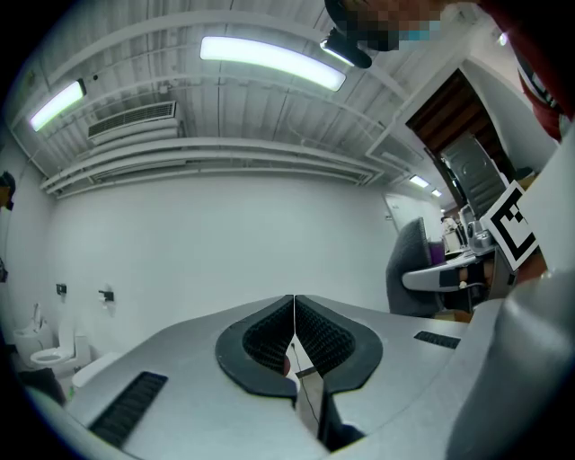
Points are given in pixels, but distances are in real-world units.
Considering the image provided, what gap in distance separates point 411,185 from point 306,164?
3928 mm

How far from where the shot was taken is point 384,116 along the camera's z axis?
141.6cm

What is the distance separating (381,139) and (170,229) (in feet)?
9.597

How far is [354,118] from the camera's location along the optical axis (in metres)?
1.456

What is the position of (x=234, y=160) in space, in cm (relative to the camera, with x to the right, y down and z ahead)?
(-72.3, -88.9, 156.7)

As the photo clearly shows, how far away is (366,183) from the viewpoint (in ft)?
8.587

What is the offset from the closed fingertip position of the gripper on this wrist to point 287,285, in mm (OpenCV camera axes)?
(-51, 547, 1278)

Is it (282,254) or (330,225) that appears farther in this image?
(330,225)

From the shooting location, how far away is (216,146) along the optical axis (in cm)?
132.4

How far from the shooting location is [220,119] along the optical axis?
3.914 ft

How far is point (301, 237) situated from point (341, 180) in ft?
5.055

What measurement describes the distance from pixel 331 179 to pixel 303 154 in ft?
2.683

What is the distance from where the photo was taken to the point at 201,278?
1124 mm

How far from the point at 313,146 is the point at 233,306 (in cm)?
223.9

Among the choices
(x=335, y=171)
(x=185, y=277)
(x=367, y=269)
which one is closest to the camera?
(x=185, y=277)

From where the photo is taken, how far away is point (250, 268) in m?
1.329

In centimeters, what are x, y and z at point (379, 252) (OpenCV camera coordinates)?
(153.2, 41.2, 209.5)

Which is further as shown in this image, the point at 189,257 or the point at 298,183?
the point at 298,183

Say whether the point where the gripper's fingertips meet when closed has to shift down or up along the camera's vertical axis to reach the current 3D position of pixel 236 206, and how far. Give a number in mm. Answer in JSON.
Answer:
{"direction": "up", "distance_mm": 324}

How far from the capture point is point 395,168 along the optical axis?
2330 mm

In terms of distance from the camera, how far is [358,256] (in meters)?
1.893

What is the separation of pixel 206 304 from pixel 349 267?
5.744ft

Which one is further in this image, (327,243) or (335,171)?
(335,171)

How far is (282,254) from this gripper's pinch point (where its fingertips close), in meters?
1.418

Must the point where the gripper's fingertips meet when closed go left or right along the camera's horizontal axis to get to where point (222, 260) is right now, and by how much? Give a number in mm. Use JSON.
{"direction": "left", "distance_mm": 697}

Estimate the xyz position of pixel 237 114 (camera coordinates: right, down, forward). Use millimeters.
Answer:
(-606, -1302, 1207)

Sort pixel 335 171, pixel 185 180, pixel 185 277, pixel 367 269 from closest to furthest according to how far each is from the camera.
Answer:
pixel 185 277 → pixel 185 180 → pixel 367 269 → pixel 335 171
